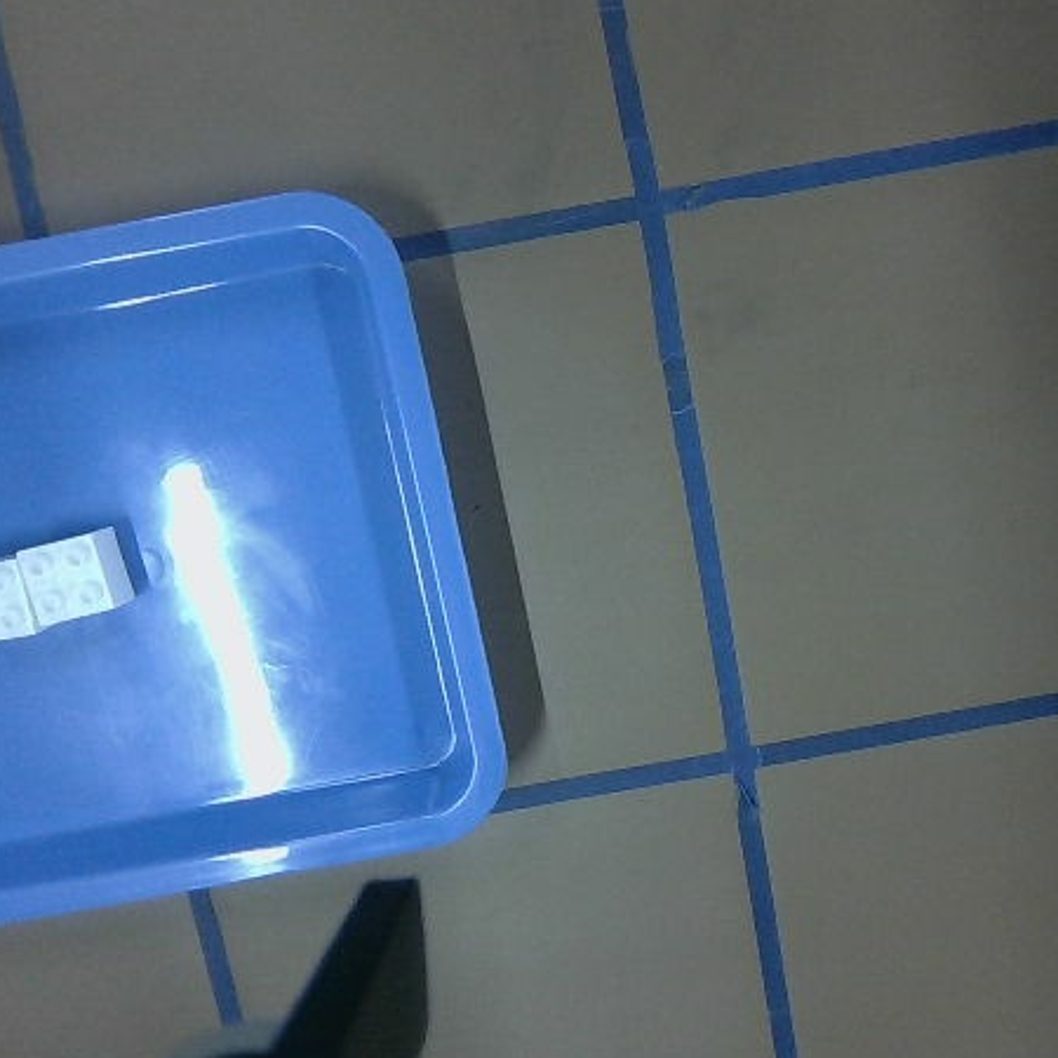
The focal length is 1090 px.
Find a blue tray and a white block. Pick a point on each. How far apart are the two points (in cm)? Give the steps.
Blue tray: pixel (196, 384), depth ≈ 44.9 cm
White block: pixel (76, 574), depth ≈ 44.0 cm
Gap across the image ≈ 9.0 cm
Depth gap = 44.9 - 44.0 = 0.9 cm
Total distance = √(gap across the image² + depth gap²) = √(9.0² + 0.9²) = 9.0 cm
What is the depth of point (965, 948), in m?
0.496
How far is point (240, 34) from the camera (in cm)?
43.0
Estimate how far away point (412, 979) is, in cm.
13.9
